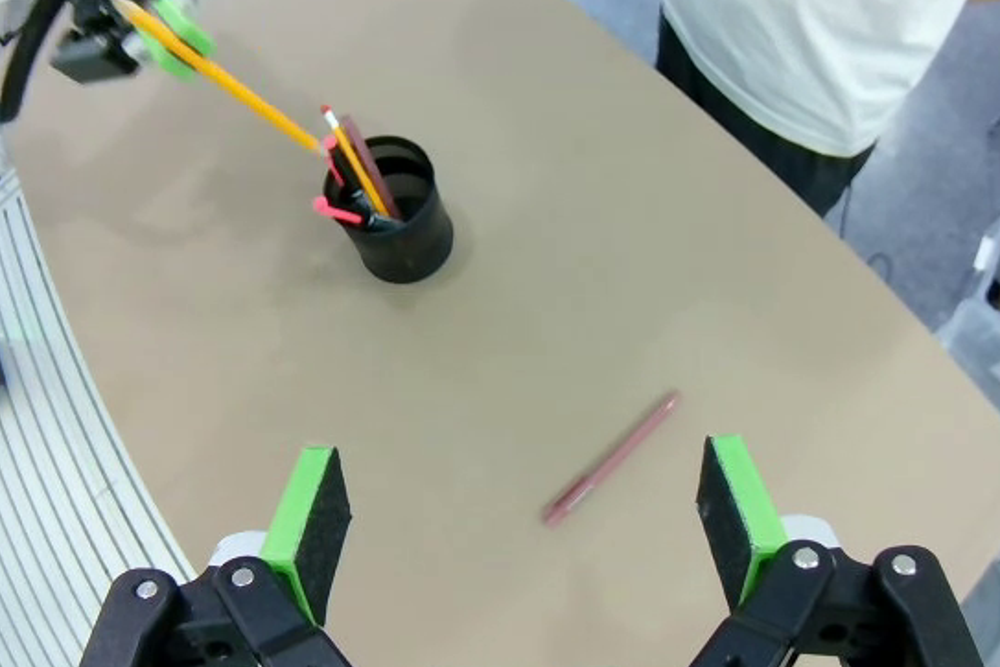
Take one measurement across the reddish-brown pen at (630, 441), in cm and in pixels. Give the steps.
True size ≈ 13.8 cm
Endpoints: (545, 523), (678, 396)
Size in pixels = √((678 − 545)² + (523 − 396)²) = 184 px
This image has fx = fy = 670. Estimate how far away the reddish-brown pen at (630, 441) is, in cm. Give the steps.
Depth = focal length × true size ÷ size in pixels = 670 × 13.8 ÷ 184 = 50.2 cm
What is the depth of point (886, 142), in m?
1.599
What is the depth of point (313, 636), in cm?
8.3
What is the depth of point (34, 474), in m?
0.634
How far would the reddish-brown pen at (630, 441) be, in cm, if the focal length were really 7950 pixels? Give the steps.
Depth = focal length × true size ÷ size in pixels = 7950 × 13.8 ÷ 184 = 596.2 cm
